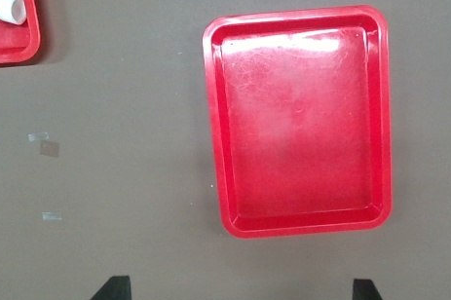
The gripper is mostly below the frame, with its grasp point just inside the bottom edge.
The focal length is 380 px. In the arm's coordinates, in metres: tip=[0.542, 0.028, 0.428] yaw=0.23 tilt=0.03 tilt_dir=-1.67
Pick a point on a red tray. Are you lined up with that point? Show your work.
Red tray: at (299, 79)
Spot straight below the gripper: (263, 147)
Error right in the image ≈ 0.055 m
Error up in the image ≈ 0.104 m
Image right, in the arm's axes = (cos(yaw), sin(yaw)) = (cos(0.23), sin(0.23)) = (0.974, 0.228)
Image up, in the arm's axes = (-sin(yaw), cos(yaw)) = (-0.228, 0.974)
Move = error right · image right + error up · image up = 0.055 · (0.974, 0.228) + 0.104 · (-0.228, 0.974) = (0.030, 0.114) m
Goal = tip + move = (0.542, 0.028) + (0.030, 0.114) = (0.572, 0.142) m
Length of the move = √(0.030² + 0.114²) = 0.118 m
Lined up (within 0.02 m)? 0.118 ≥ 0.02, so no
